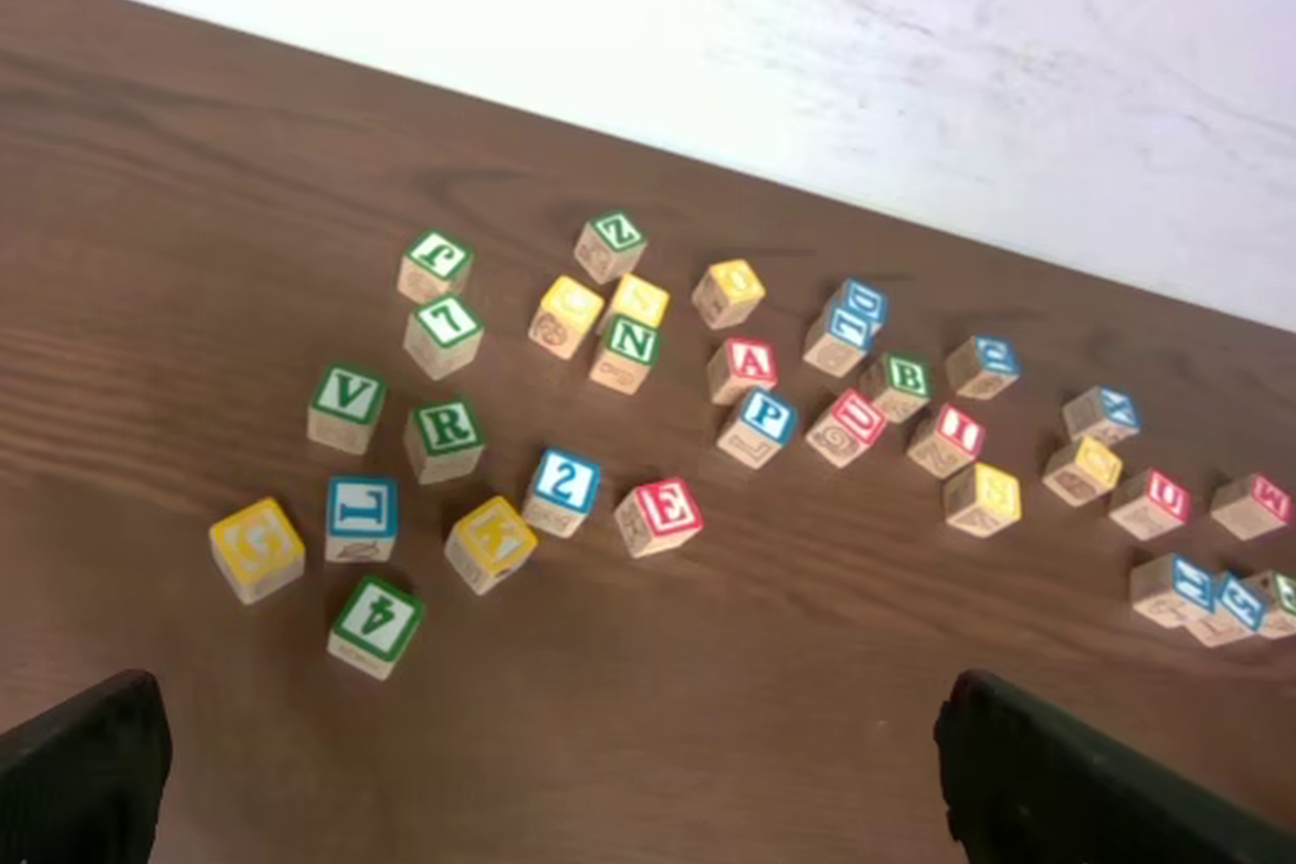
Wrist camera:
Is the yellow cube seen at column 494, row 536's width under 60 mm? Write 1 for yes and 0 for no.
1
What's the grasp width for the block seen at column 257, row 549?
Around 32 mm.
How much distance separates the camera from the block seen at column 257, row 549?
Around 342 mm.
